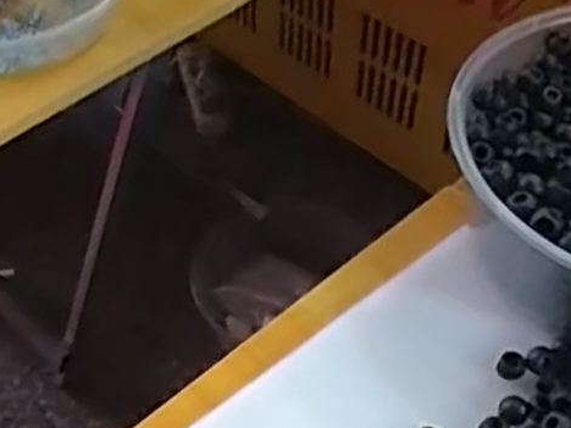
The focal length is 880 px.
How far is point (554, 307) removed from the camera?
1.772 ft

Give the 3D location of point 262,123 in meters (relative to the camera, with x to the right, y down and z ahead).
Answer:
(-0.046, -0.167, 1.678)

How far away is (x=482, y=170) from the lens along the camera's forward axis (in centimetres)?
51.5

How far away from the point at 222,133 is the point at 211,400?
4.090 ft

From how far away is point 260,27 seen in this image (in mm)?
1647

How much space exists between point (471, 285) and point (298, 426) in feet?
0.472

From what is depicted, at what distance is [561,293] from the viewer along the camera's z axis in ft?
1.781

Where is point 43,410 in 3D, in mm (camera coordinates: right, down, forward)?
(-358, 291, 1263)

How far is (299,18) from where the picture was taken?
1.530 meters

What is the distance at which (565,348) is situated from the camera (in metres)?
0.524

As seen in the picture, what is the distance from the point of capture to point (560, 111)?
0.596m

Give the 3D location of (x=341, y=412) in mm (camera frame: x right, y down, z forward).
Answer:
(32, 116, 511)

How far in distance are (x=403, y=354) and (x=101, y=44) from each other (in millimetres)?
357

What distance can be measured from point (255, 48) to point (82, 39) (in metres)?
0.988

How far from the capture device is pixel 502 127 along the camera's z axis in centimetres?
56.3

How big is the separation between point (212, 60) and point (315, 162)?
1.024ft

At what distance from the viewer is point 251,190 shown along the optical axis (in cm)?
169.3
